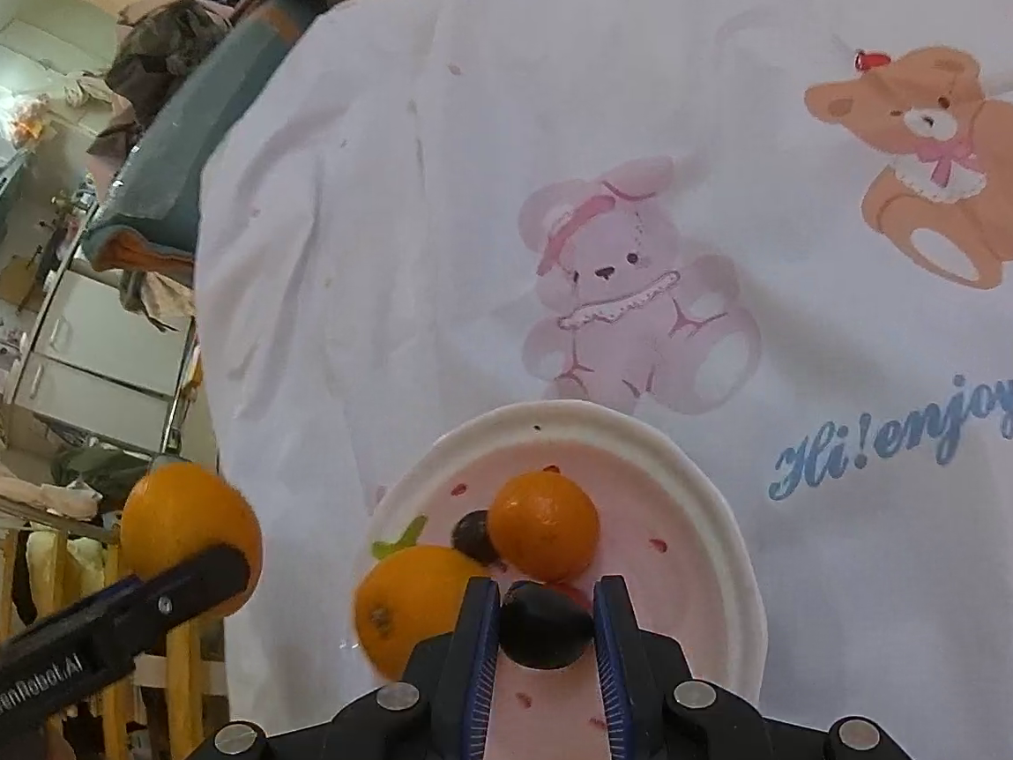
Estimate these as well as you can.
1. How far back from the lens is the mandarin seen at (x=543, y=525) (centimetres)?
19.5 cm
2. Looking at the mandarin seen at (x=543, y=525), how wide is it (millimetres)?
43 mm
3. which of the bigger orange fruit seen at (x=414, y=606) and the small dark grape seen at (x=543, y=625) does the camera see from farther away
The bigger orange fruit
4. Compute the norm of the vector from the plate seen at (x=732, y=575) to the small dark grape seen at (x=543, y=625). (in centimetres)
7.1 cm
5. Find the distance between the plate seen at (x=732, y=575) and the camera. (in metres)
0.163 m
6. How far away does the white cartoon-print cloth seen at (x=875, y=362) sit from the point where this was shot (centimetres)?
15.4 cm
